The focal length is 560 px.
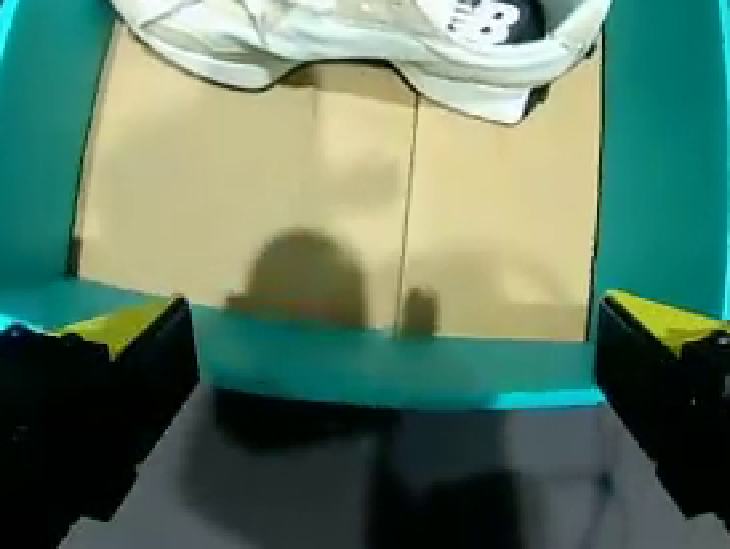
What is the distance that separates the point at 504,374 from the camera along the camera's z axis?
271mm

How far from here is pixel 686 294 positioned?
0.933 feet

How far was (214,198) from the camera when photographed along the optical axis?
0.338 m

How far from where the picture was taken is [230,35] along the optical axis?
27.3 cm

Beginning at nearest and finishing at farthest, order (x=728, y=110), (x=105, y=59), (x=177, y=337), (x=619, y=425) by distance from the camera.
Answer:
1. (x=177, y=337)
2. (x=728, y=110)
3. (x=105, y=59)
4. (x=619, y=425)

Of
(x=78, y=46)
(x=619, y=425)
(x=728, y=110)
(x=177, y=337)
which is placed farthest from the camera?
(x=619, y=425)

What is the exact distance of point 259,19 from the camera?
0.258m

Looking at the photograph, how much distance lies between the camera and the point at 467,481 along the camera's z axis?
0.388m

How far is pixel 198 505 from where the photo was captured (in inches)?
14.10

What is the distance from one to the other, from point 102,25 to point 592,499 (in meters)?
0.492

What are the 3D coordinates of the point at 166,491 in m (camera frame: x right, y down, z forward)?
(-0.132, 0.157, 0.354)

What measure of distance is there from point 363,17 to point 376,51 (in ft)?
0.090

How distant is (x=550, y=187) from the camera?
0.372 metres

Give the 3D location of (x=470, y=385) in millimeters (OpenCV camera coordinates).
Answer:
(45, 51, 247)

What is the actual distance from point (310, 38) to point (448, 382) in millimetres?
179

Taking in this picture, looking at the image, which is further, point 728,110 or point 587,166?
point 587,166

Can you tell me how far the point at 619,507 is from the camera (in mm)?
414

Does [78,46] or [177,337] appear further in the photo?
[78,46]

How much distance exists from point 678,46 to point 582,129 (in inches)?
3.91

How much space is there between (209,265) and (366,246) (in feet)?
0.322

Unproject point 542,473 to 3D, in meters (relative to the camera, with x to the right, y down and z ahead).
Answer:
(0.128, 0.158, 0.397)

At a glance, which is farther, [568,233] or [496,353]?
[568,233]

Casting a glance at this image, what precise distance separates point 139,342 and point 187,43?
24.0 centimetres
